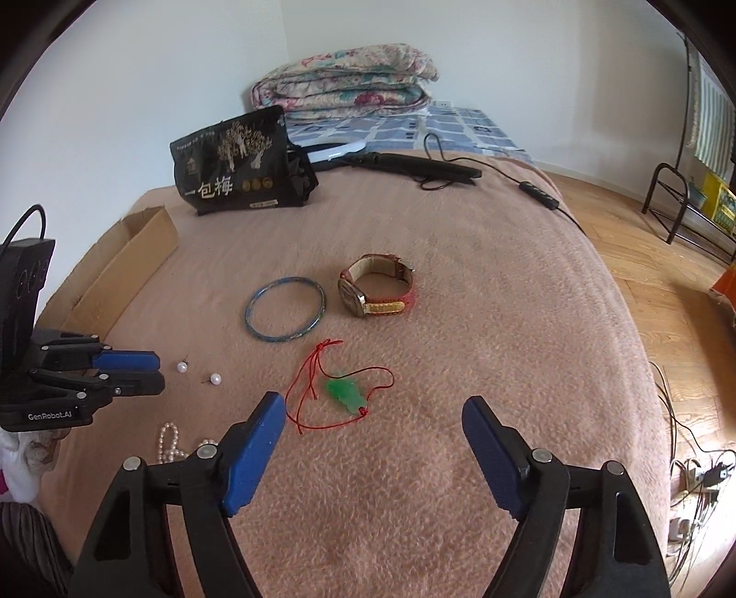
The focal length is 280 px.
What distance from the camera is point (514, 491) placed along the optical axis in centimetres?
6.0

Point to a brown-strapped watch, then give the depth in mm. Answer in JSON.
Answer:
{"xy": [375, 289], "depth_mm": 229}

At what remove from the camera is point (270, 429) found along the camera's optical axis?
96mm

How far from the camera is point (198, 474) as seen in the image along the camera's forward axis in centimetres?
6.0

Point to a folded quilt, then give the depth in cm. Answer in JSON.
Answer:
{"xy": [345, 83], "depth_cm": 80.1}

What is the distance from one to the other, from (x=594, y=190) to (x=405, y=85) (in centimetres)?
123.4

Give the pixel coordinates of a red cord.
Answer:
[312,368]

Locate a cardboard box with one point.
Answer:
[120,272]

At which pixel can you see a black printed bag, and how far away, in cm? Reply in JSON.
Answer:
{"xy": [234, 166], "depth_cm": 32.7}

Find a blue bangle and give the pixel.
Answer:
[285,315]

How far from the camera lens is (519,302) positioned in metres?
0.208

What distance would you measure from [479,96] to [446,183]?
4.227 feet

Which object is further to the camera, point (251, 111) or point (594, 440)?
point (251, 111)

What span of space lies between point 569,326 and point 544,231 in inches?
5.78

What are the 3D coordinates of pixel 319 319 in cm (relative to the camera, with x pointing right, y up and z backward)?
(-3.8, 0.0, -21.5)

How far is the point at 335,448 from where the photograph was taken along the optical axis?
151 mm

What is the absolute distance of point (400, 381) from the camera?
17.5cm

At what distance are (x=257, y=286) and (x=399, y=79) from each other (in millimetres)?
1013

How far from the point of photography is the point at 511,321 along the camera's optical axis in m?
0.197

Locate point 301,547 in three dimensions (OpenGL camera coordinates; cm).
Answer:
(-3.6, -12.2, -11.3)

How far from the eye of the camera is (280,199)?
0.352 m

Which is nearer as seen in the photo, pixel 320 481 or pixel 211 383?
pixel 320 481

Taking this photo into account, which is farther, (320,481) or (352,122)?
(352,122)
